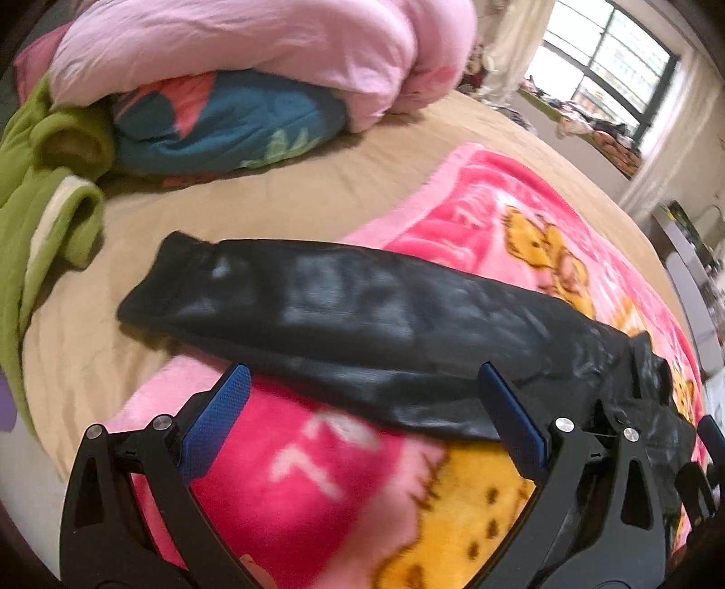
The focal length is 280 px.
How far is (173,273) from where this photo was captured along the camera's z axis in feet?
0.619

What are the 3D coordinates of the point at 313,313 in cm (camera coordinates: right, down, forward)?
(-3.3, 1.6, 19.2)

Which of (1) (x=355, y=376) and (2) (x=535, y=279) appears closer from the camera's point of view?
(1) (x=355, y=376)

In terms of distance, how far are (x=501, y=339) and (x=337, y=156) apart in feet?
1.159

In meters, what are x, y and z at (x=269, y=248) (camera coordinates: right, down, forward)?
(-0.075, -0.034, 0.218)

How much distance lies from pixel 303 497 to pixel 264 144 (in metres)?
0.356

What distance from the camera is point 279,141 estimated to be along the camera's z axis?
306 millimetres

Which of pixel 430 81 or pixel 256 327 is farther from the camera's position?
pixel 430 81

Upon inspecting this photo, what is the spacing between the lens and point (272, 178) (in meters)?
0.335

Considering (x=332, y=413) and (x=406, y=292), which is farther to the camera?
(x=406, y=292)

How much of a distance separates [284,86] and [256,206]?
0.503 feet

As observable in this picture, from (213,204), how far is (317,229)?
132 mm

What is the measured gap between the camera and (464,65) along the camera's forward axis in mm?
438

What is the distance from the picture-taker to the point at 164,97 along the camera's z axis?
190mm

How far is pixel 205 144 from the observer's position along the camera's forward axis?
0.836 feet

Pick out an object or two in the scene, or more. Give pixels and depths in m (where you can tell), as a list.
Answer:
- green garment (41,181)
- tan bedspread (272,200): 0.311 m

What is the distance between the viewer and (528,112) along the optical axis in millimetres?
1837

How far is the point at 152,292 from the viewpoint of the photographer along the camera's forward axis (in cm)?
17.4
